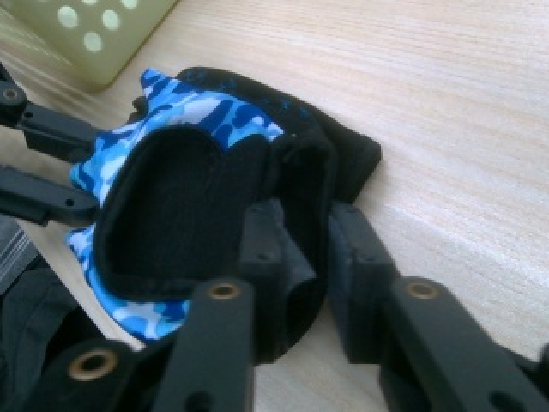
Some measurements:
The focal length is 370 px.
1. How far is point (508, 302) located from point (103, 392) (centimeters)? Leave out the unit.
9.2
2. Given 20 centimetres, is point (407, 174) nearer the camera than that?
Yes.
3. Depth reading at point (103, 392) (centimeters)? Leave out the unit.
4.9
4. In this picture, how far from the camera is point (508, 302) (centimeters)? Leave out the unit.
9.3
5. Which has the larger depth value, point (83, 134) or point (134, 332)?
point (83, 134)
6. Find which of point (110, 395) and point (518, 282) lies farther from the camera.
point (518, 282)
